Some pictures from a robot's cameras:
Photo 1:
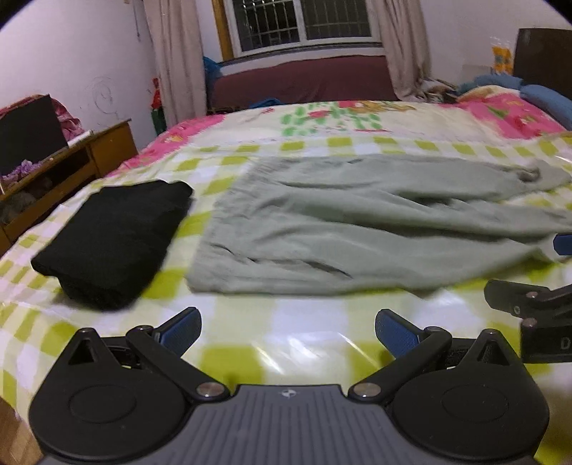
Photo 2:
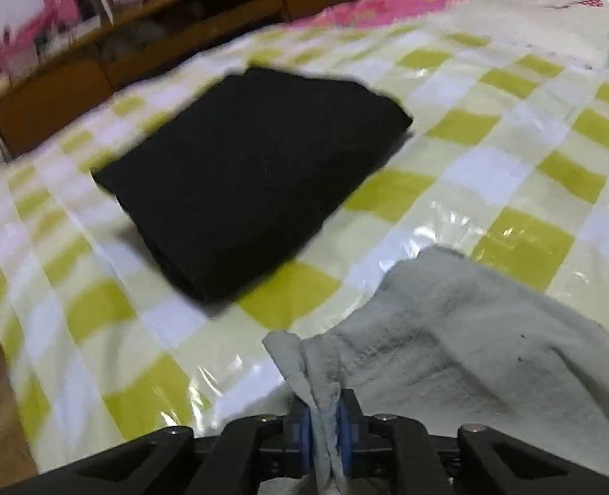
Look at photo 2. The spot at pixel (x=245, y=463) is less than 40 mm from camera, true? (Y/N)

N

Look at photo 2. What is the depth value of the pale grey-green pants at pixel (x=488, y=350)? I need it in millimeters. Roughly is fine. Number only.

150

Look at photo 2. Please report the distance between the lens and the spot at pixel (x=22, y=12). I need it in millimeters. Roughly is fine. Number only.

1059

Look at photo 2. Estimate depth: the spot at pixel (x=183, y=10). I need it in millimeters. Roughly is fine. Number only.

1158

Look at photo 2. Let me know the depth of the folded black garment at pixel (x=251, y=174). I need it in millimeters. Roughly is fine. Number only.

309

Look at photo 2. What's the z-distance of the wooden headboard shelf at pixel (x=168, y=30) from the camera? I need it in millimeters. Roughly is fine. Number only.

1133

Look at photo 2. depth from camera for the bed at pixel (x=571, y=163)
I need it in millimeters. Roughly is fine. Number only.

285

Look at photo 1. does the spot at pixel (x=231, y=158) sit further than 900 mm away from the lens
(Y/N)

N

